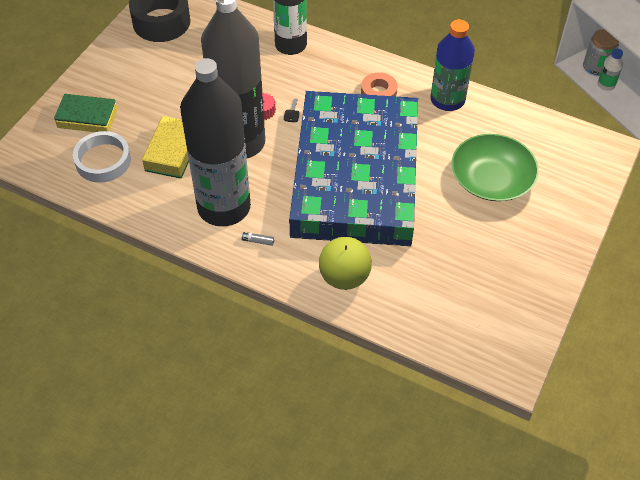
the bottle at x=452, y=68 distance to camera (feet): 5
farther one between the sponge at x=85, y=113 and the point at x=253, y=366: point at x=253, y=366
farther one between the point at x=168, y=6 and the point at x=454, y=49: point at x=168, y=6
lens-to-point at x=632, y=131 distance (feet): 9
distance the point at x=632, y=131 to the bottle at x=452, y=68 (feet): 4
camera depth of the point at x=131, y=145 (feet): 5
